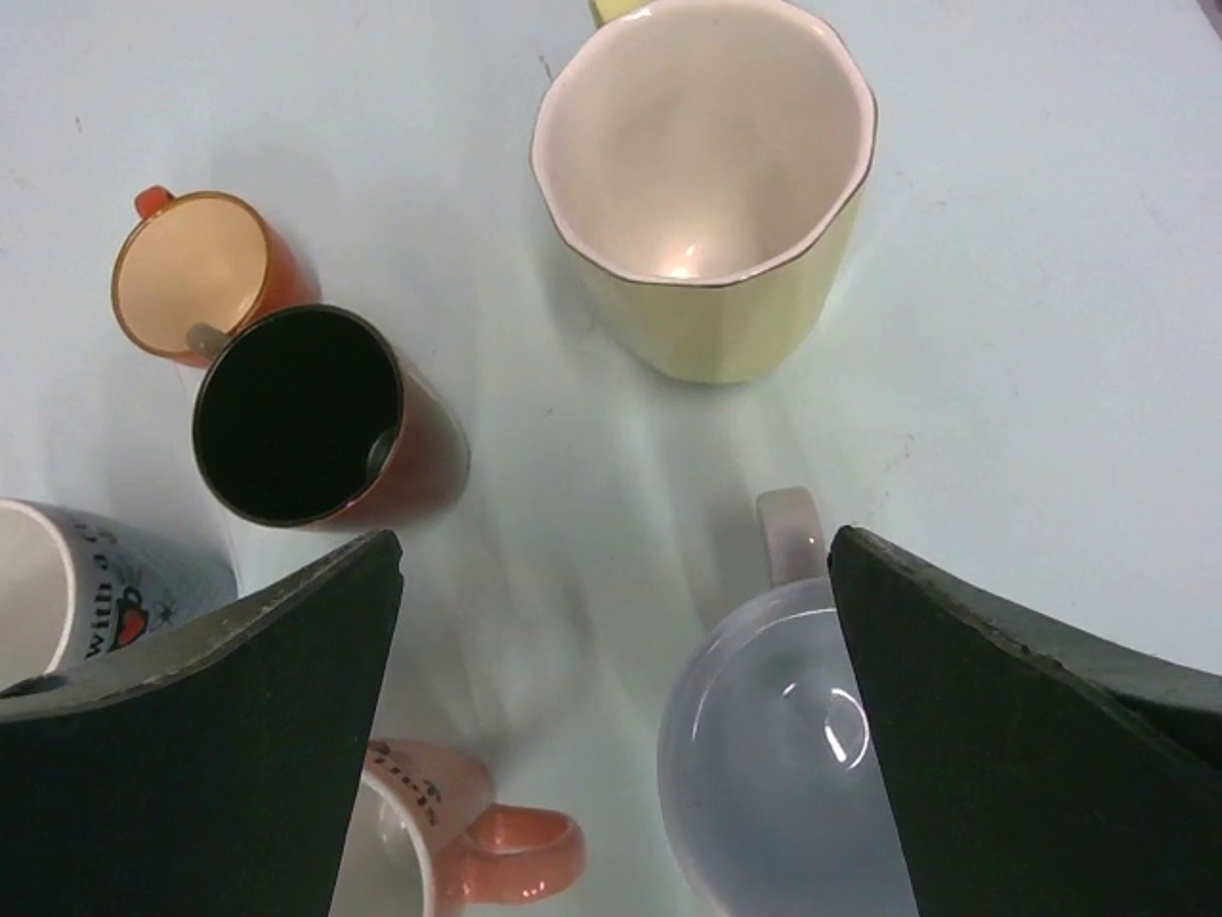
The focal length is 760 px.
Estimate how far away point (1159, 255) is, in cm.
26.3
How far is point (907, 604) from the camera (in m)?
0.11
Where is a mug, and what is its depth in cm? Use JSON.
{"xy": [201, 262], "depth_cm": 28.0}
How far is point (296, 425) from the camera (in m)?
0.25
